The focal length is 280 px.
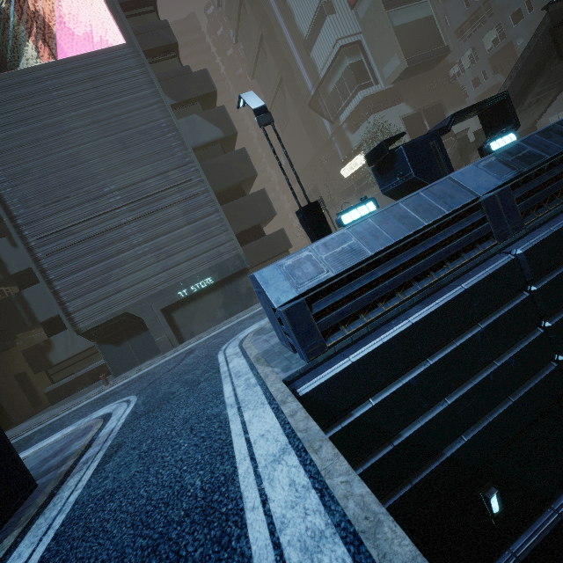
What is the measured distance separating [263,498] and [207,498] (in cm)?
83

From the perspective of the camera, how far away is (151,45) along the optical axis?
17.7 metres

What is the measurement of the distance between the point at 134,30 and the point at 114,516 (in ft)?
79.3

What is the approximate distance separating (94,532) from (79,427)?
6.53 m

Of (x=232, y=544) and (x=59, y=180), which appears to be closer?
(x=232, y=544)

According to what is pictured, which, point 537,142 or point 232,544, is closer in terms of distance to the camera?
point 232,544

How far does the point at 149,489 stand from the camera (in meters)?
3.98

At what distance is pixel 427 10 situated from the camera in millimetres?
26766

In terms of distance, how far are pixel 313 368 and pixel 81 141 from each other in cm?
1604

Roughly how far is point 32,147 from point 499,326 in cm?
1961

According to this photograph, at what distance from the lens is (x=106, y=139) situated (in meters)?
14.2

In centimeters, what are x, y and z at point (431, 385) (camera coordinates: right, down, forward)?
(304, 211, 570)

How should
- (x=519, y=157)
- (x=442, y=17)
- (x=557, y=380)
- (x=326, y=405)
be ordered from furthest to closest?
1. (x=442, y=17)
2. (x=519, y=157)
3. (x=557, y=380)
4. (x=326, y=405)

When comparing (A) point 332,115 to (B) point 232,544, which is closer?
(B) point 232,544

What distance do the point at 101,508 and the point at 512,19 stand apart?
165 feet

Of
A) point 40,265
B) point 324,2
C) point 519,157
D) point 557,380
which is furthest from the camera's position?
point 324,2

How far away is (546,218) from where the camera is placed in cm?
722

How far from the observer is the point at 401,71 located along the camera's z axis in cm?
2619

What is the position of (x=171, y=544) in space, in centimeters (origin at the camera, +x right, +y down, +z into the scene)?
(-112, 269, 288)

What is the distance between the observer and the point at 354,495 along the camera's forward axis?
244cm

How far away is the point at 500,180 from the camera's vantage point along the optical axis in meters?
7.04

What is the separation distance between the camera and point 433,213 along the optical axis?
6.56 meters

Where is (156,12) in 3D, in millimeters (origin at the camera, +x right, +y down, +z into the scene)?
(-8092, -17348, 18172)
